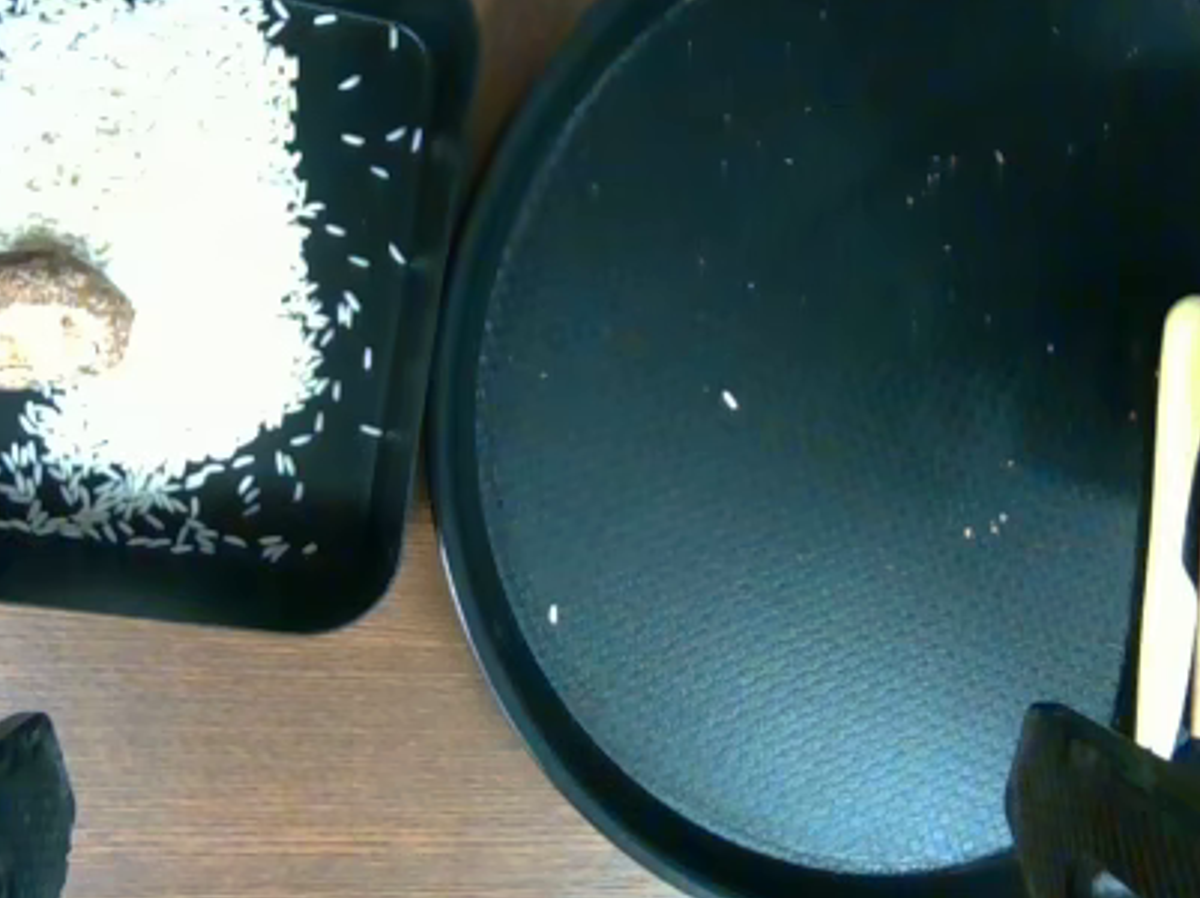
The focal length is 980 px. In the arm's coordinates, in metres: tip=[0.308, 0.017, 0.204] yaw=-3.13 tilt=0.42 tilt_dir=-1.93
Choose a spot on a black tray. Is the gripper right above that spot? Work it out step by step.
Black tray: at (848, 211)
Where the gripper would land: (440, 486)
Gap right in the picture ≈ 0.134 m
Gap up in the picture ≈ 0.088 m
Picture right, in the arm's axes = (cos(yaw), sin(yaw)) = (cos(-3.13), sin(-3.13)) = (-1.000, -0.012)
Picture up, in the arm's axes = (-sin(yaw), cos(yaw)) = (0.012, -1.000)
Move = gap right × picture right + gap up × picture up = 0.134 × (-1.000, -0.012) + 0.088 × (0.012, -1.000) = (-0.133, -0.090) m
Goal = tip + move = (0.308, 0.017) + (-0.133, -0.090) = (0.175, -0.073) m
Length of the move = √((-0.133)² + (-0.090)²) = 0.161 m
Lined up (within 0.02 m)? 0.161 ≥ 0.02, so no
